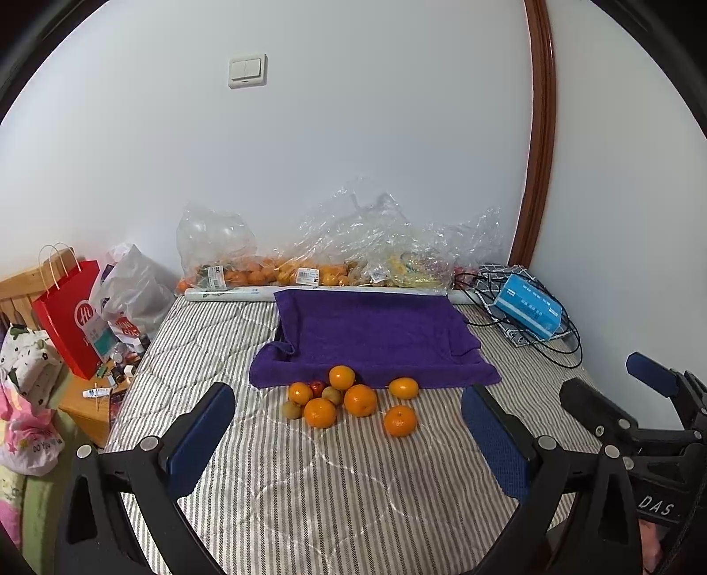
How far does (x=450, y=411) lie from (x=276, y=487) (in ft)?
0.846

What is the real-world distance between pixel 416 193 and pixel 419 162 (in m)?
0.080

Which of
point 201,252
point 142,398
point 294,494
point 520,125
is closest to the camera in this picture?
point 294,494

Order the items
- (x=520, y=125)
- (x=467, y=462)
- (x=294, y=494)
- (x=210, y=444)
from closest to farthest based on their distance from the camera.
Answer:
(x=210, y=444)
(x=294, y=494)
(x=467, y=462)
(x=520, y=125)

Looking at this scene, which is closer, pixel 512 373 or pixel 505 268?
pixel 512 373

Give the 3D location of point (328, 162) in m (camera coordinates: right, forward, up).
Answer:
(-0.044, 0.555, 0.330)

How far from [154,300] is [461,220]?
0.833m

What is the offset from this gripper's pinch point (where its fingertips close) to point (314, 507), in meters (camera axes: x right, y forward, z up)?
(-0.037, 0.108, -0.183)

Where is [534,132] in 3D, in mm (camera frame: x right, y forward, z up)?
(534, 517, 503)

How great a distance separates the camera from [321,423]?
1.045ft

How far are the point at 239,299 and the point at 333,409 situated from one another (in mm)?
338

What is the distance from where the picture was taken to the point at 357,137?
20.83 inches

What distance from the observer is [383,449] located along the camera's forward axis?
306 millimetres

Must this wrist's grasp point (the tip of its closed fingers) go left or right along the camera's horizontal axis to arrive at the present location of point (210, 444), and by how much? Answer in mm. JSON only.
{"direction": "left", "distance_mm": 49}

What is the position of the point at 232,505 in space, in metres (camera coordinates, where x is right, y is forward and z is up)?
(-0.129, 0.225, -0.220)

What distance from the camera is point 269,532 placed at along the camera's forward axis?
20.6 centimetres

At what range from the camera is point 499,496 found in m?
0.238

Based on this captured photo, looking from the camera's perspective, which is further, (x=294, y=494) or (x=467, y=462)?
(x=467, y=462)

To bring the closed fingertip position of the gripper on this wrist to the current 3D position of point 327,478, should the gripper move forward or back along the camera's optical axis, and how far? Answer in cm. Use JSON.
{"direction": "forward", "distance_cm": 14.0}

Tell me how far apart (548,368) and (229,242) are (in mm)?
660

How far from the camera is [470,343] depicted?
1.397ft

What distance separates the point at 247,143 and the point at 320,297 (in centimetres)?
39.1

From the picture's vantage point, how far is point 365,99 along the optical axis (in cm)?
47.6

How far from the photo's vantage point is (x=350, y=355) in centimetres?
44.0

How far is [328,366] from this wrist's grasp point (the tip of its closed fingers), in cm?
24.9

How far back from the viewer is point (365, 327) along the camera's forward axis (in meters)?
0.501

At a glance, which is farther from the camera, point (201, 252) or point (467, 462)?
point (201, 252)
